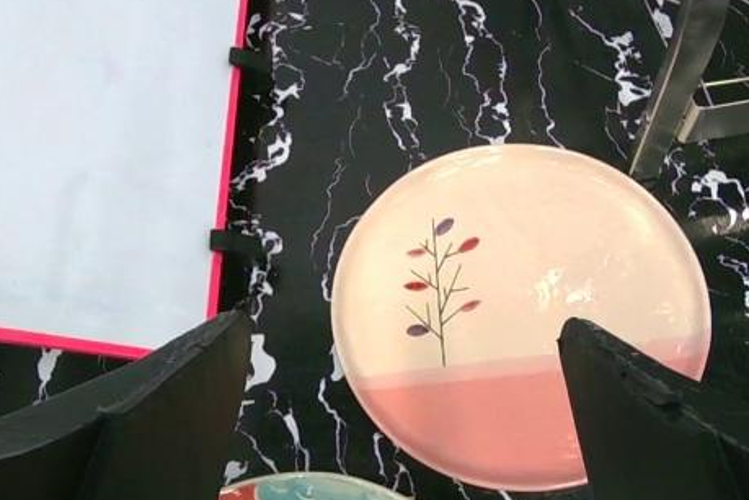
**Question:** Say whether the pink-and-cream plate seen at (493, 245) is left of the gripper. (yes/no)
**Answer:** no

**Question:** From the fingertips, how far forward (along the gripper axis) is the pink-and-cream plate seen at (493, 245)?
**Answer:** 171 millimeters

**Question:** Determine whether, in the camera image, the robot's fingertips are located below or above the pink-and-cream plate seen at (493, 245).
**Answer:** below

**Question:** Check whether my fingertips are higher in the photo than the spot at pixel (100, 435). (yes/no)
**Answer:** yes

